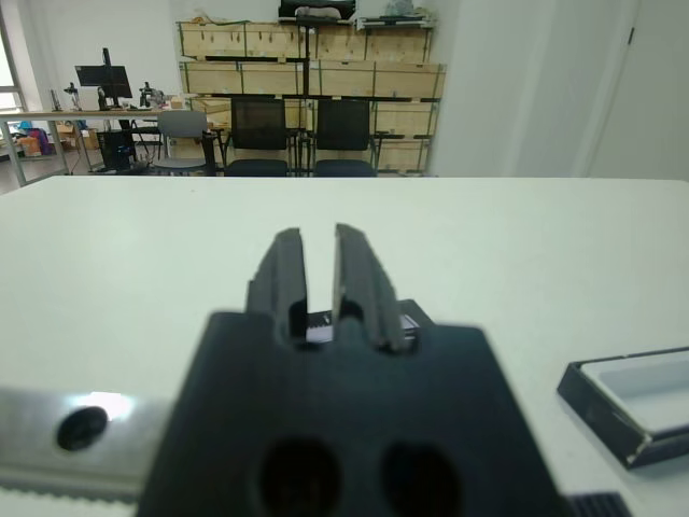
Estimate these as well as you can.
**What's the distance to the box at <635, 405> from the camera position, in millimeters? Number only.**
158

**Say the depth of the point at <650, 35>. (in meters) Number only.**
2.004

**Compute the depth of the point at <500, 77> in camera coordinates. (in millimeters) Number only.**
2627

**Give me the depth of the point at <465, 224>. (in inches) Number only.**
16.4

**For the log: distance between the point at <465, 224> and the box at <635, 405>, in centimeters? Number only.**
28.6

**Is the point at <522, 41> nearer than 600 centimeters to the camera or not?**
Yep

